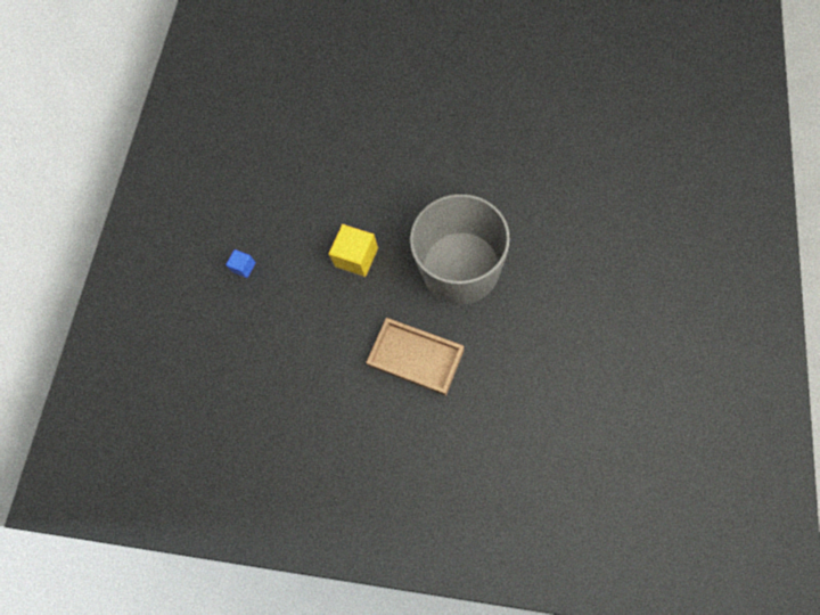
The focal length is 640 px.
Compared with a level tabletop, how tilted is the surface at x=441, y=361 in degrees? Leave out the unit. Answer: 0
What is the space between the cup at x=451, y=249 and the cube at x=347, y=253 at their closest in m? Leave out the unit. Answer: 0.052
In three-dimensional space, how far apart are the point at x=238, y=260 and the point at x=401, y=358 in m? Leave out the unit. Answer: 0.218
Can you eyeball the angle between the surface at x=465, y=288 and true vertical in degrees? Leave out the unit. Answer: 4
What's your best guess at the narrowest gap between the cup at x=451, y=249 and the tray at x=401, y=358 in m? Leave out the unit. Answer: 0.043
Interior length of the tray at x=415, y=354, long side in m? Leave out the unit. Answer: 0.082
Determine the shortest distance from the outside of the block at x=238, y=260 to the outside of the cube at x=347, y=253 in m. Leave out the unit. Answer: 0.095
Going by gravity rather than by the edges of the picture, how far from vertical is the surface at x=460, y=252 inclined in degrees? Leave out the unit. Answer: 90
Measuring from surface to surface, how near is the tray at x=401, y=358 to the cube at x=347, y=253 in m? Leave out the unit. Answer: 0.062
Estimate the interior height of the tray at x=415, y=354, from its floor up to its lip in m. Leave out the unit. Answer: 0.012
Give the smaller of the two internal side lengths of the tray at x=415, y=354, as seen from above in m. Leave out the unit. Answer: 0.047
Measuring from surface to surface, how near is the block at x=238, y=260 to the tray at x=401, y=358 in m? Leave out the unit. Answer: 0.175
